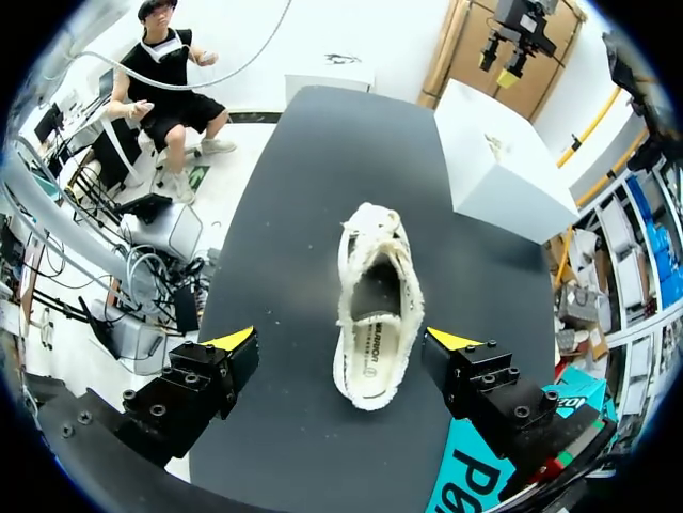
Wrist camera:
- the insole @ (374, 348) camera range: 25 centimeters.
- range to pixel (380, 68): 103 centimeters.
- range to pixel (281, 238): 32 centimeters.
- far object pixel (372, 329) vs pixel (324, 97): Pixel (324, 97).
- lens-to-pixel (326, 172) distance: 39 centimeters.
- viewer distance to pixel (433, 394): 25 centimeters.
- viewer distance to pixel (366, 74): 92 centimeters.
